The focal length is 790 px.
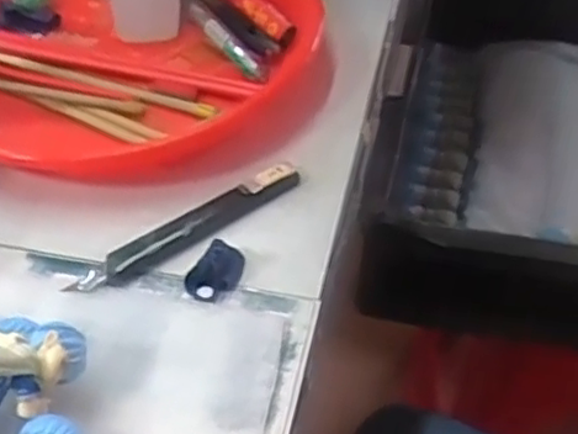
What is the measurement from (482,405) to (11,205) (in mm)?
670

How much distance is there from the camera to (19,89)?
18.73 inches

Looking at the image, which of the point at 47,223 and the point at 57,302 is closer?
the point at 57,302

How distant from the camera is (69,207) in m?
0.431

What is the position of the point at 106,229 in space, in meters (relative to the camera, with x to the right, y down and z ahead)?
(-0.099, 0.007, 0.420)

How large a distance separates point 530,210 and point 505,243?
0.186 metres

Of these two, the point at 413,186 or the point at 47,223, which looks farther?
the point at 413,186

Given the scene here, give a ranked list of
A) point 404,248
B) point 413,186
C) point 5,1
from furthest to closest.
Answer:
point 413,186
point 404,248
point 5,1

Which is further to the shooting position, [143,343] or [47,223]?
[47,223]

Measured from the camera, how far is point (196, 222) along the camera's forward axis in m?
0.410

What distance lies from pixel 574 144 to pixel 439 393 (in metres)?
0.442

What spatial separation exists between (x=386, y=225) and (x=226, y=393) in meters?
0.289

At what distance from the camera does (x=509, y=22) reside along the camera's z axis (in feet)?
2.806

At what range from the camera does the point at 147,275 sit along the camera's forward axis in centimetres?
39.7

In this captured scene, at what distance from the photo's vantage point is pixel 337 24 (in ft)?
1.772

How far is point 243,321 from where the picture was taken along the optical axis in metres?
0.375

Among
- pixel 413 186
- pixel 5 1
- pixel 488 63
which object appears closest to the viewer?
pixel 5 1

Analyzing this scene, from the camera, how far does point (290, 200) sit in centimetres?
42.7

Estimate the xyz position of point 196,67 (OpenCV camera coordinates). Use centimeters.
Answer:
(-5.9, -9.5, 50.3)

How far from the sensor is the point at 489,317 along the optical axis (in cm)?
64.2

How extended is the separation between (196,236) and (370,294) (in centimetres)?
28.0

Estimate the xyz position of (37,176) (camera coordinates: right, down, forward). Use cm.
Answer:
(-14.4, -2.3, 44.0)

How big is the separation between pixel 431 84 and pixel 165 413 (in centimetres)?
61.5
